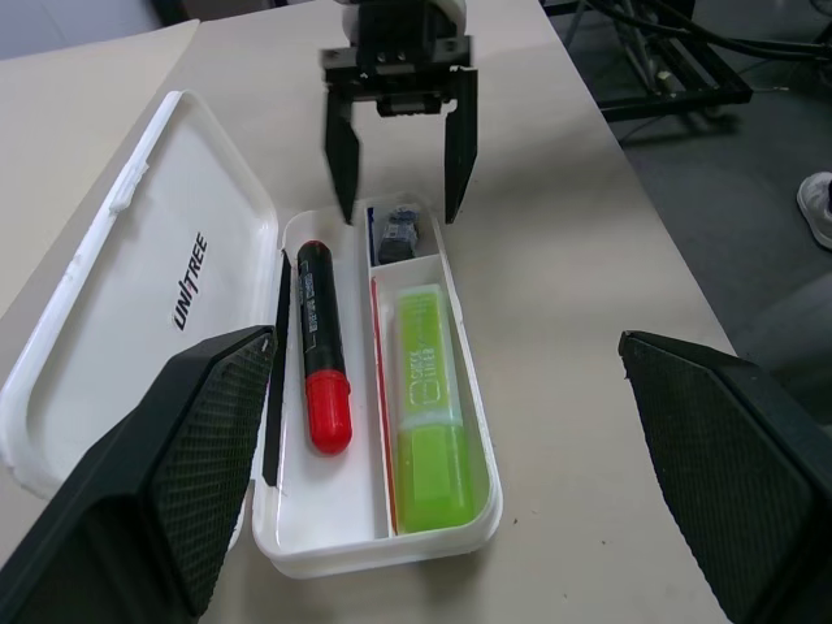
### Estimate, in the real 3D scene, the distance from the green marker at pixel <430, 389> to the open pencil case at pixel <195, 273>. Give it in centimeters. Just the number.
10.5

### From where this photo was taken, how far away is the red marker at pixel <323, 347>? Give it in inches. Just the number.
8.8

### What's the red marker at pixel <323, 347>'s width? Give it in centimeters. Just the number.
1.7

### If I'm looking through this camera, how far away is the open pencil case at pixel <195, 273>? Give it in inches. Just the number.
8.1

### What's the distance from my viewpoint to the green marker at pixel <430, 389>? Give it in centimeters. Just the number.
20.7

